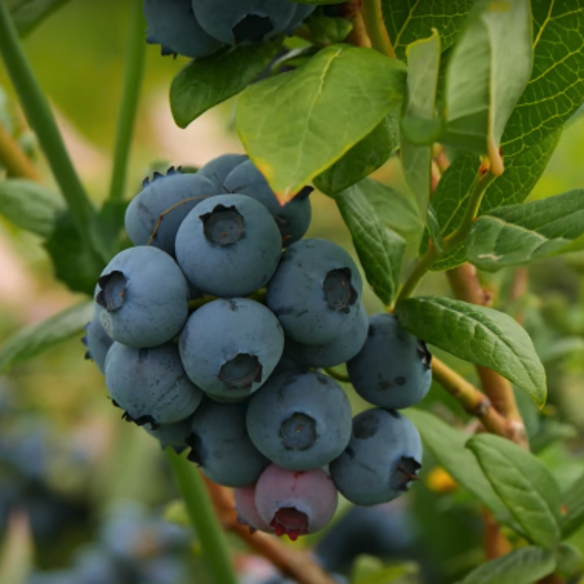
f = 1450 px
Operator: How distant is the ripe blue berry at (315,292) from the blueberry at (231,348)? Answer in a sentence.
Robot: They're about 0.6 inches apart.
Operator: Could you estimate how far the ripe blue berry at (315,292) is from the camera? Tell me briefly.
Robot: Maybe 8.2 inches.
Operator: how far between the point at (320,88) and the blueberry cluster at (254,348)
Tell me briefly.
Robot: Estimated: 1.5 inches.
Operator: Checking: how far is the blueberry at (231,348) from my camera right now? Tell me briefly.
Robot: 8.1 inches.
